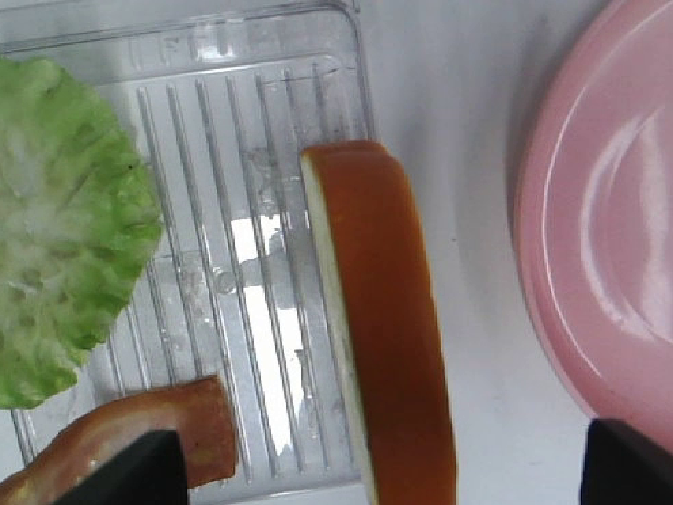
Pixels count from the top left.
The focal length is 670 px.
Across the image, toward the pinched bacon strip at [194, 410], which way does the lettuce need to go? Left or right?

Right

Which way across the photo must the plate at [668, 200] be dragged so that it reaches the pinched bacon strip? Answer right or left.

Left

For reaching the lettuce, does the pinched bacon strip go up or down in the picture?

Up

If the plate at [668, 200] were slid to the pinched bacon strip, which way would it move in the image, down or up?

Down

